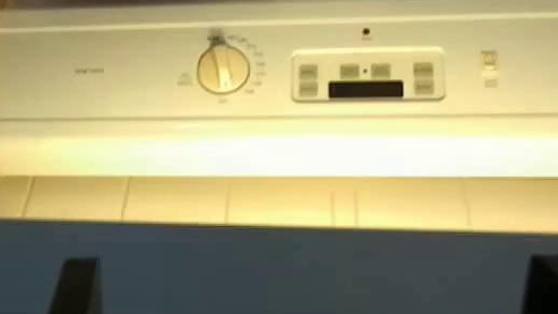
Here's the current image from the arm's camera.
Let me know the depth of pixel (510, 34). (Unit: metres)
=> 0.817m
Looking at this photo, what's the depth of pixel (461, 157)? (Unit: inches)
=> 31.6in
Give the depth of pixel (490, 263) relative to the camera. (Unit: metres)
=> 0.246m
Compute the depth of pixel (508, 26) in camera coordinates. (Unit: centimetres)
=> 82.0cm
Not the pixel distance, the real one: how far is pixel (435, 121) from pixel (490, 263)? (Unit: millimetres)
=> 554mm
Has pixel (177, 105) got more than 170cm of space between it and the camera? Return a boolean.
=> False
